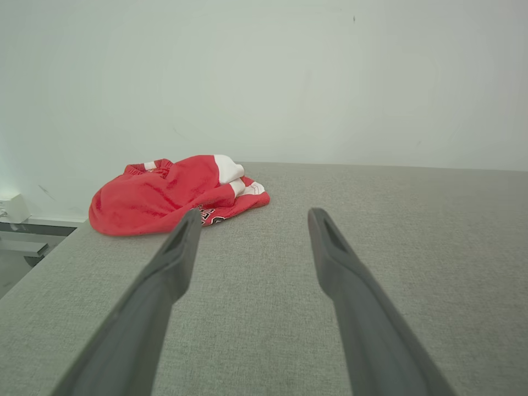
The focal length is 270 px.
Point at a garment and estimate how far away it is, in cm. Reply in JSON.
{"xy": [164, 196], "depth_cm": 34.0}
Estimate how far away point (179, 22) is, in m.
0.547
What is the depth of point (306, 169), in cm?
45.9
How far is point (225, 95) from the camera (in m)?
0.606
